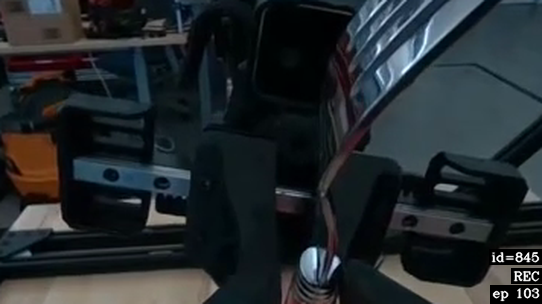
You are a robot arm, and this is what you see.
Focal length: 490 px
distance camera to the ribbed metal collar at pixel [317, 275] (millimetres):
110
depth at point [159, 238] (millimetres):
615
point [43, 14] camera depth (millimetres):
2375
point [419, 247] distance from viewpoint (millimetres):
217
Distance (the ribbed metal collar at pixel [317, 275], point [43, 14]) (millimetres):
2599
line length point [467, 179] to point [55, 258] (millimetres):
513
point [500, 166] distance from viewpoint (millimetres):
202
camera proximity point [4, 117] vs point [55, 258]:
point [55, 258]
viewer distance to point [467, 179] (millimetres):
204
